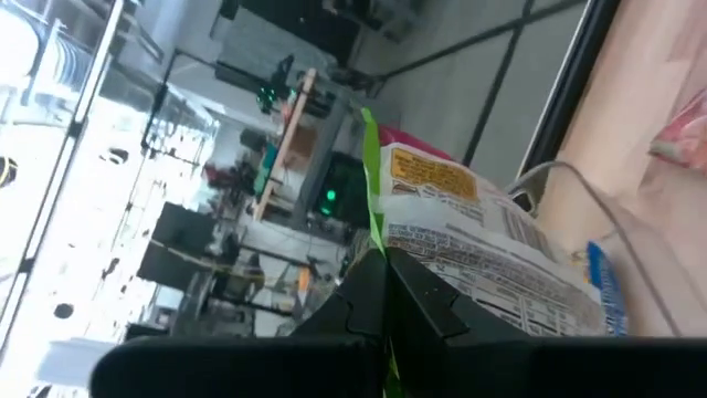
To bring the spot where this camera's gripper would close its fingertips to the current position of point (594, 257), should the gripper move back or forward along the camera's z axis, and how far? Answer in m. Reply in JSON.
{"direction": "forward", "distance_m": 0.177}

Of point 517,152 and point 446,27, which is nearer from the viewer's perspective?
point 517,152

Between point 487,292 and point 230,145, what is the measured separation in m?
3.563

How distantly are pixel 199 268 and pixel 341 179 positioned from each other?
1.453m

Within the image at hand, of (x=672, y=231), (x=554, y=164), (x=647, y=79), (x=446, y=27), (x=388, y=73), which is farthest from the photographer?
(x=388, y=73)

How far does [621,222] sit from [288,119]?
9.343 feet

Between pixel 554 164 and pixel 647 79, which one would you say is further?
pixel 554 164

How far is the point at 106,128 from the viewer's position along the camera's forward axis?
3169 mm

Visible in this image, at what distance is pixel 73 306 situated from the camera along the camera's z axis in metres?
3.257

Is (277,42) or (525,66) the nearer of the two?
(525,66)

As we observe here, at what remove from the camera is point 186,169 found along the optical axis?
334.0 centimetres

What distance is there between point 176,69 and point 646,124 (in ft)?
12.029

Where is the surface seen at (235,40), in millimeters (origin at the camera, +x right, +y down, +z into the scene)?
(-1126, -1521, 3336)

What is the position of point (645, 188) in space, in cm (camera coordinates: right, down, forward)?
(24.0, -1.2, 29.3)

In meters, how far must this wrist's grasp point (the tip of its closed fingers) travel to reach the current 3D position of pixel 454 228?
0.024

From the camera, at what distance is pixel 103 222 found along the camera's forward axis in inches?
127.61

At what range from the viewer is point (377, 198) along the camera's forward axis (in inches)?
4.36

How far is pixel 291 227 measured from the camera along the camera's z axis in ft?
9.760

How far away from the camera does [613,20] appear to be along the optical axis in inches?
14.95

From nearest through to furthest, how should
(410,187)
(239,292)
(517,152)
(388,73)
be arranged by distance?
(410,187), (517,152), (239,292), (388,73)

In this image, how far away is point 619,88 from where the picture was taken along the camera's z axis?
0.346 metres

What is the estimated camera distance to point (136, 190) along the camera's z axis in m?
3.268

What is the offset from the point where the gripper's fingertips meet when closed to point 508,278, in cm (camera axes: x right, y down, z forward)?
(3.9, 0.5, 0.6)

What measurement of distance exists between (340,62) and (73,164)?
2.621 metres

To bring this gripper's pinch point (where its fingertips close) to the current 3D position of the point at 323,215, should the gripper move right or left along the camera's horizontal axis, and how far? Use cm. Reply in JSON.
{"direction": "left", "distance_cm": 27.0}

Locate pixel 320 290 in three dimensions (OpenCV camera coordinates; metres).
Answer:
(-0.329, 0.824, 3.369)

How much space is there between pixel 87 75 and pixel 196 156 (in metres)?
1.079
